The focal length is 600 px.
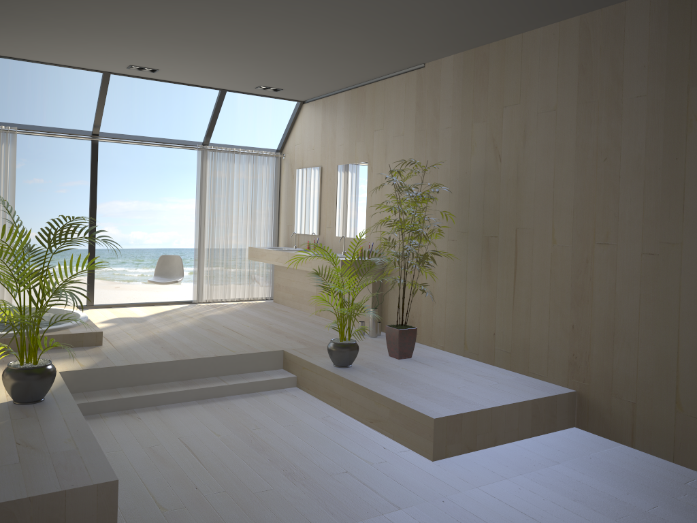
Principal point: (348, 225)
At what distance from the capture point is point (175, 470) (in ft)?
11.3

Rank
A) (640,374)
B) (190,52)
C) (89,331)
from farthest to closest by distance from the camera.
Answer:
(190,52) → (89,331) → (640,374)

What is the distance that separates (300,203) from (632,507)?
222 inches

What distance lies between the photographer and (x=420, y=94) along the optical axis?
6000 millimetres

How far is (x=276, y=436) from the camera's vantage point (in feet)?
13.1

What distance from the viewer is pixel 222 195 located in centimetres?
810

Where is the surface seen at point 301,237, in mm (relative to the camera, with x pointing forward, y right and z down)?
(8052, -623, 160)

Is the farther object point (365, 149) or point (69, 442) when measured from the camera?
point (365, 149)

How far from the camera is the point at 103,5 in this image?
4.58 metres

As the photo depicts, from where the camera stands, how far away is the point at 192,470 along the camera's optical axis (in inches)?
135

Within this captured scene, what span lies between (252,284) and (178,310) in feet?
4.05

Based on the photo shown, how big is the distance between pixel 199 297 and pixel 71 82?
37.2 feet

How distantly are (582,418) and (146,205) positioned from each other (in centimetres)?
1523

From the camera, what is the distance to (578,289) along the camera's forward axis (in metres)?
4.40

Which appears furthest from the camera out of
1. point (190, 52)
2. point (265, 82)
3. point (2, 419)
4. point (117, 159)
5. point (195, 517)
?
point (117, 159)

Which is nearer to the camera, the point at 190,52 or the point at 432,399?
the point at 432,399

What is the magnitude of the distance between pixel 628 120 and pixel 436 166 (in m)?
1.98

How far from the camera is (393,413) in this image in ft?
13.2

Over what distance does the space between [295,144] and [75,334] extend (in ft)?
13.2

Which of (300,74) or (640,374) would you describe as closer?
(640,374)

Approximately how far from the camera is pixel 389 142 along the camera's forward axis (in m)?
6.42

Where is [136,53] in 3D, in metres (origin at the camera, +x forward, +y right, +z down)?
(5.92, -2.08, -1.69)

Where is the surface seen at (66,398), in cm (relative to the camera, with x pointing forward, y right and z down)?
(383, -179, 110)
